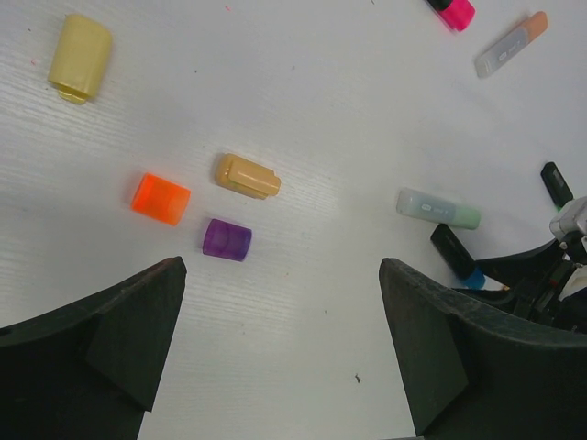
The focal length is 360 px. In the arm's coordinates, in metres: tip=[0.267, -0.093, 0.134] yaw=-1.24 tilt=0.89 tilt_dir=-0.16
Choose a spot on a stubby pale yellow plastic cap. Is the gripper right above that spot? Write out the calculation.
Stubby pale yellow plastic cap: pixel (83, 52)
Where the gripper would land: (199, 228)
Error right in the image ≈ -0.065 m
Error up in the image ≈ 0.105 m
Image right, in the arm's axes = (cos(yaw), sin(yaw)) = (cos(-1.24), sin(-1.24)) = (0.325, -0.946)
Image up, in the arm's axes = (-sin(yaw), cos(yaw)) = (0.946, 0.325)
Move = error right × image right + error up × image up = -0.065 × (0.325, -0.946) + 0.105 × (0.946, 0.325) = (0.078, 0.096) m
Goal = tip + move = (0.267, -0.093) + (0.078, 0.096) = (0.345, 0.003) m
Length of the move = √(0.078² + 0.096²) = 0.124 m
Lined up (within 0.02 m)? 0.124 ≥ 0.02, so no
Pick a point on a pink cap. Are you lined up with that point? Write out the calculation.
Pink cap: pixel (457, 16)
Where the gripper would land: (199, 228)
Error right in the image ≈ 0.249 m
Error up in the image ≈ 0.186 m
Image right, in the arm's axes = (cos(yaw), sin(yaw)) = (cos(-1.24), sin(-1.24)) = (0.325, -0.946)
Image up, in the arm's axes = (-sin(yaw), cos(yaw)) = (0.946, 0.325)
Move = error right × image right + error up × image up = 0.249 × (0.325, -0.946) + 0.186 × (0.946, 0.325) = (0.257, -0.175) m
Goal = tip + move = (0.267, -0.093) + (0.257, -0.175) = (0.524, -0.268) m
Length of the move = √(0.257² + (-0.175)²) = 0.311 m
Lined up (within 0.02 m)? 0.311 ≥ 0.02, so no
